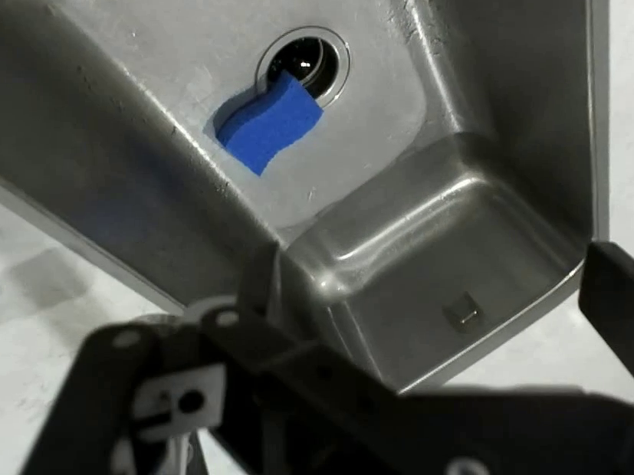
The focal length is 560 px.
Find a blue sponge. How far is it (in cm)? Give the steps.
Pixel: (276, 117)
Endpoints: (233, 155), (305, 90)
Size in the image = √((305 − 233)² + (155 − 90)²) = 97 px
Actual size ≈ 11.2 cm
Distance from the camera = focal length × actual size / size in the image = 560 × 11.2 / 97 = 64.7 cm
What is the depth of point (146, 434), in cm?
10.9
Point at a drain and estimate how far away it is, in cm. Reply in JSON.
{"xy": [310, 54], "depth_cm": 64.3}
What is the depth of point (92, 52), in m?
0.52
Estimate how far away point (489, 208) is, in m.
0.86
